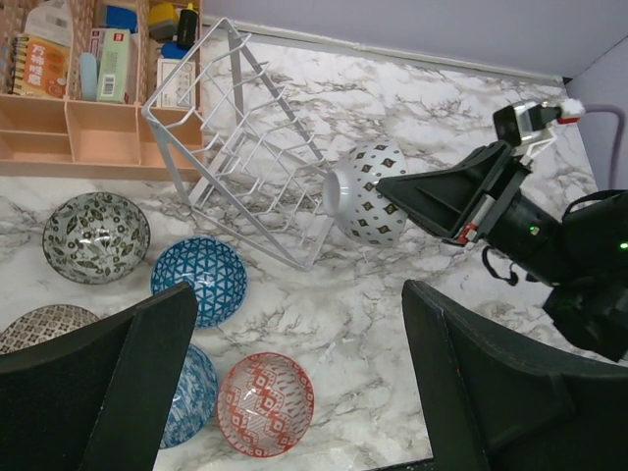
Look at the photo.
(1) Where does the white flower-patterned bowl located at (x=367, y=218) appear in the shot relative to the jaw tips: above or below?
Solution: above
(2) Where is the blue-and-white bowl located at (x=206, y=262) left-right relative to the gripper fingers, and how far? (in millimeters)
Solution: 143 millimeters left
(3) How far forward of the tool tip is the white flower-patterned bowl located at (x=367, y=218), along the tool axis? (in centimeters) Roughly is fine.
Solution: 17 centimeters
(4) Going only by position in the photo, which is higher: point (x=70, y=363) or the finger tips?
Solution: the finger tips
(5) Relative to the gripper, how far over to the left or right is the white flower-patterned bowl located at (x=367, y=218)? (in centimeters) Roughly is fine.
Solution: 6 centimeters right
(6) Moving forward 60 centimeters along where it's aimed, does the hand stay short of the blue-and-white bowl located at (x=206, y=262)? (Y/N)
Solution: N
